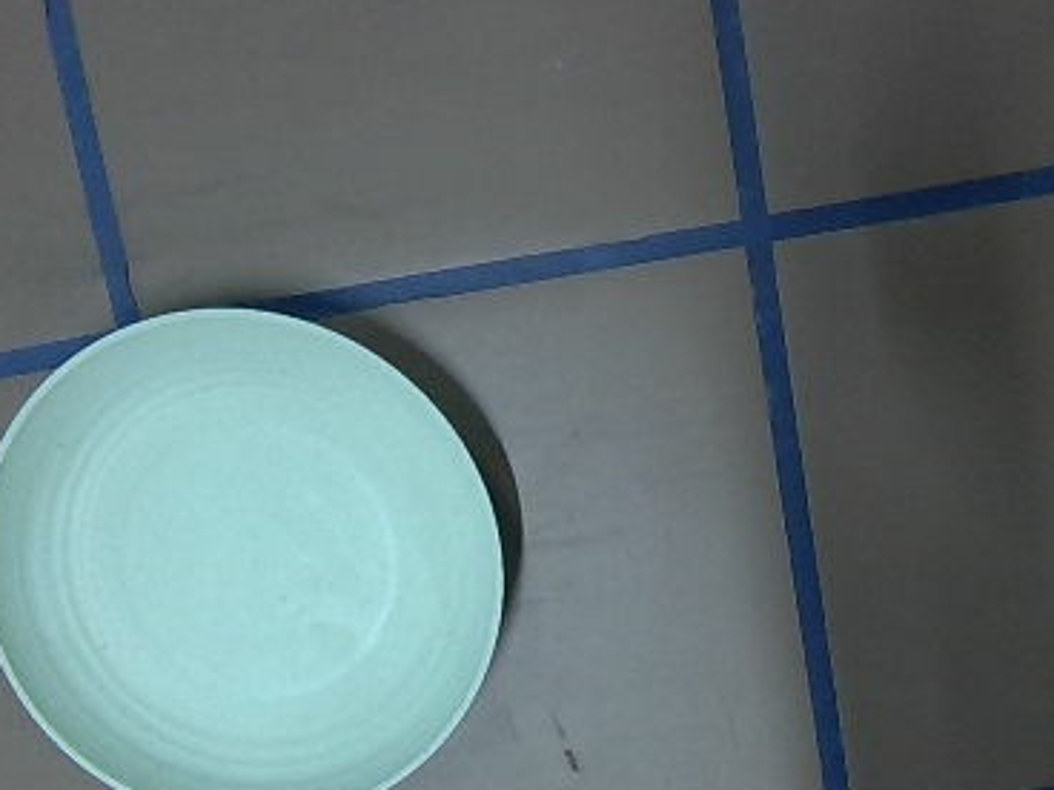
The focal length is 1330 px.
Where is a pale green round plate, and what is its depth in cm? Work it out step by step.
Pixel: (239, 559)
Edge pixels: (49, 377), (430, 757)
Apparent size = sqrt((430 - 49)^2 + (757 - 377)^2) = 538 px
Actual size: about 20.1 cm
Distance from the camera = focal length * actual size / apparent size = 1330 * 20.1 / 538 = 49.7 cm
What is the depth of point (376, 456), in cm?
51.5
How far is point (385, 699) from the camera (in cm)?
52.9
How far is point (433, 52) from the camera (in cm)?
49.2
